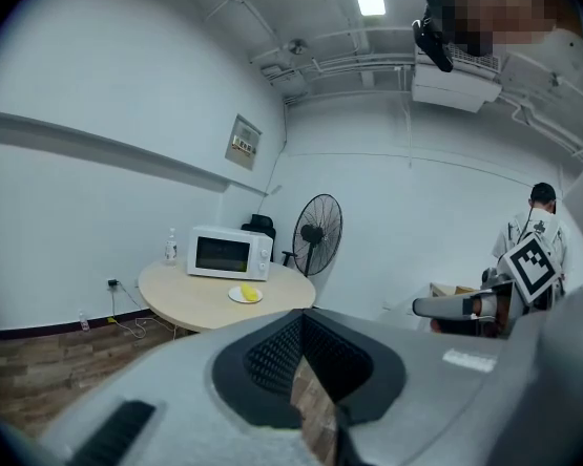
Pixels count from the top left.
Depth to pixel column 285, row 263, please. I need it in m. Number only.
2.08

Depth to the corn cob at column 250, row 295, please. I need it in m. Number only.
0.64

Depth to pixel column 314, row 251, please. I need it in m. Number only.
1.57

